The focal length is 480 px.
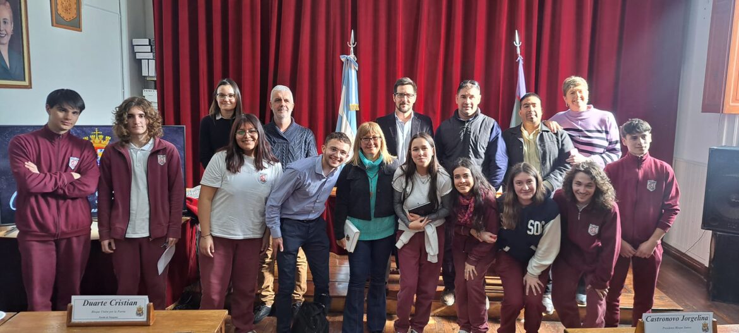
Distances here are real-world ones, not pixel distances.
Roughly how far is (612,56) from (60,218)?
4230mm

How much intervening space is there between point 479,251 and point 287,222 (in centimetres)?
104

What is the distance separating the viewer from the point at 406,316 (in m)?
2.68

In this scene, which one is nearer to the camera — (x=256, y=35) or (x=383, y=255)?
(x=383, y=255)

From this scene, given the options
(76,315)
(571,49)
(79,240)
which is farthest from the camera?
(571,49)

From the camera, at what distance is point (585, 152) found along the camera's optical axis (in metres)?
3.18

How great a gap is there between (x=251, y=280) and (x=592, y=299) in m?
1.81

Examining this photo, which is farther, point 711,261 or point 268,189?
point 711,261

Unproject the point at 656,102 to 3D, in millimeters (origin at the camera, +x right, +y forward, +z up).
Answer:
(2500, 4164, 561)

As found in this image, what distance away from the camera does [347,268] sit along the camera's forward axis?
379 cm

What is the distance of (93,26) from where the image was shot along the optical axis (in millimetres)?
4039

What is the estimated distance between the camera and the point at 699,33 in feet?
13.0

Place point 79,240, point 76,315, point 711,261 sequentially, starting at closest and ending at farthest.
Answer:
point 76,315, point 79,240, point 711,261

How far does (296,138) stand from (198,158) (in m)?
2.01

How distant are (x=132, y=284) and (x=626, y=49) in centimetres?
415

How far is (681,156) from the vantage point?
13.7 ft

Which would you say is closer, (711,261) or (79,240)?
(79,240)

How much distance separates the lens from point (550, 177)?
2.92m

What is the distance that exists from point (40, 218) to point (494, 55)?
3.56 m

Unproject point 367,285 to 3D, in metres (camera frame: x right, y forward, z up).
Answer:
(-0.02, 3.38, -0.84)

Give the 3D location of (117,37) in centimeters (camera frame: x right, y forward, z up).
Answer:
(-226, 428, 115)

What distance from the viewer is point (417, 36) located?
4281 millimetres

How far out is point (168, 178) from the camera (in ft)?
8.48
